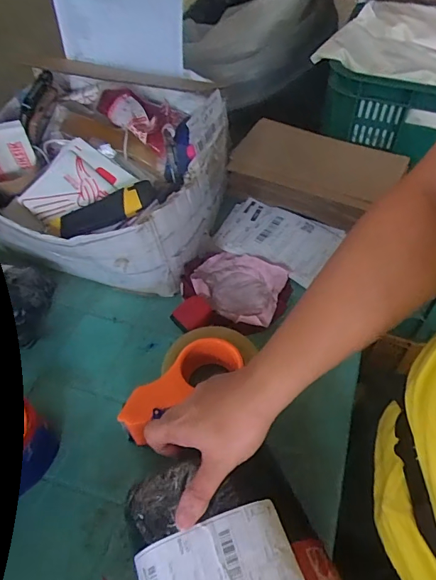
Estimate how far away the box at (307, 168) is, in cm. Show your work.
Endpoints: (230, 154), (381, 195)
Physical span ≈ 25.6 cm
Span in the image = sqrt((381 - 230)^2 + (195 - 154)^2) = 156 px
Focal length ≈ 430 px
Depth = focal length * physical span / span in the image = 430 * 25.6 / 156 = 70.6 cm
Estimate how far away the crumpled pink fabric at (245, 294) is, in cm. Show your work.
Endpoints: (192, 273), (276, 307)
Physical span ≈ 13.2 cm
Span in the image = sqrt((276 - 192)^2 + (307 - 273)^2) = 91 px
Depth = focal length * physical span / span in the image = 430 * 13.2 / 91 = 62.4 cm
